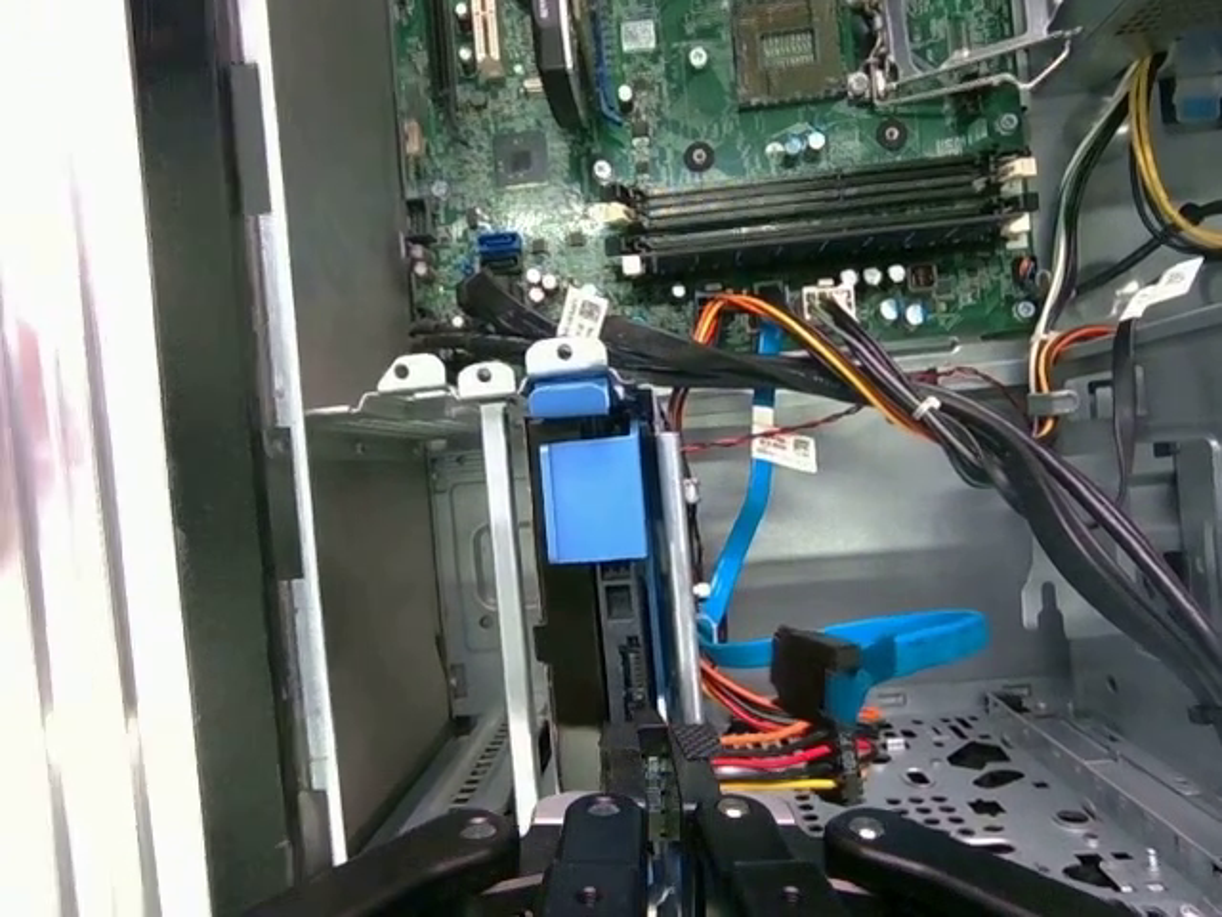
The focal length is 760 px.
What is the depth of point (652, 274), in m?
0.298
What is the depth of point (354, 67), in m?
0.260
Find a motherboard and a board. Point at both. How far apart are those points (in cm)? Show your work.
Motherboard: pixel (659, 153), depth ≈ 30.2 cm
Board: pixel (461, 161), depth ≈ 30.7 cm
Difference in the image plane ≈ 8.0 cm
Depth difference = 30.7 - 30.2 = 0.5 cm
Total distance = √(difference in the image plane² + depth difference²) = √(8.0² + 0.5²) = 8.0 cm
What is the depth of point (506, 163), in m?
0.305
